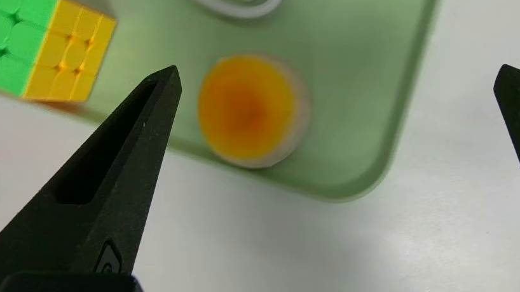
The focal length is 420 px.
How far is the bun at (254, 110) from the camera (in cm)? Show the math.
Physical size ≈ 6.2 cm
Edge pixels: (254, 54), (254, 168)
Size in the image = 168 − 54 = 114 px
Depth = focal length × physical size ÷ size in the image = 420 × 6.2 ÷ 114 = 22.8 cm
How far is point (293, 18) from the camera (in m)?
0.25
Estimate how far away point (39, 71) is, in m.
0.21
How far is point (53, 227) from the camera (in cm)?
7.2
